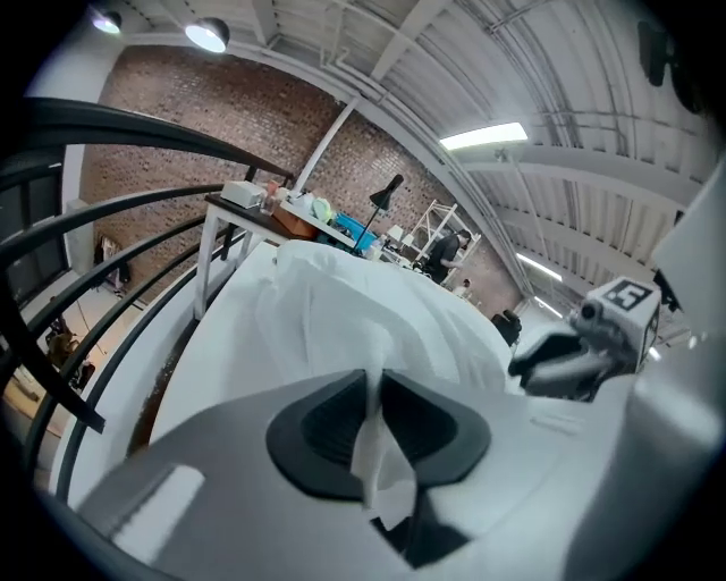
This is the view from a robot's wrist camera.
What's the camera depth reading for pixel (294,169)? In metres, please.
2.23 meters

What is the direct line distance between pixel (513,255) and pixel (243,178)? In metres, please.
6.21 meters

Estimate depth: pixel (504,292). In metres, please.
5.12 meters

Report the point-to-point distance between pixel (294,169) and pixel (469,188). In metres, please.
3.09 meters

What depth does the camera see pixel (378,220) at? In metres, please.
2.98 meters

